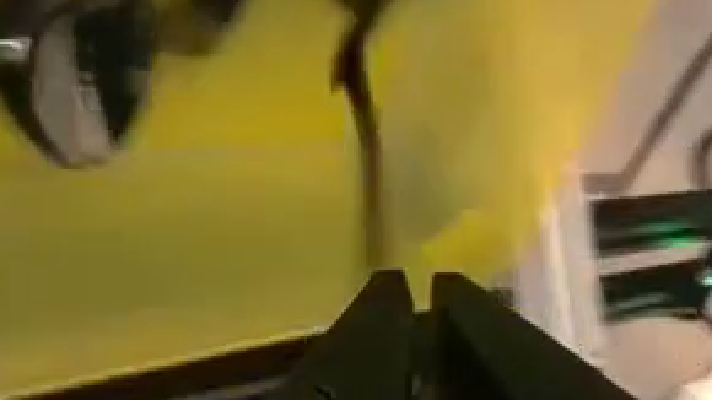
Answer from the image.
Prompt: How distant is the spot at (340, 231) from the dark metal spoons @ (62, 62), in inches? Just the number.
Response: 4.0

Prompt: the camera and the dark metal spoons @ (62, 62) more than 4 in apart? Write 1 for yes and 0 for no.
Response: 1

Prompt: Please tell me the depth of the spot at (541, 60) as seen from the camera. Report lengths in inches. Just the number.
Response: 8.0

